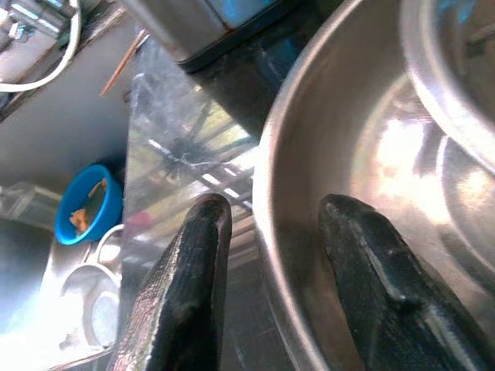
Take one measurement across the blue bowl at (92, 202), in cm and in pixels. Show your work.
True size ≈ 15.9 cm
Opposite edges: (56, 235), (116, 181)
Apparent size = √((116 − 56)² + (235 − 181)²) = 81 px
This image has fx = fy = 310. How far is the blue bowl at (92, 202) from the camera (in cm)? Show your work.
Depth = focal length × true size / apparent size = 310 × 15.9 / 81 = 60.9 cm
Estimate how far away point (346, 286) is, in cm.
7.7
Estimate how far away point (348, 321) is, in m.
0.076
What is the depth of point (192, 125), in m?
0.208
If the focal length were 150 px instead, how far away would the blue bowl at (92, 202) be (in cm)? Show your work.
Depth = focal length × true size / apparent size = 150 × 15.9 / 81 = 29.4 cm
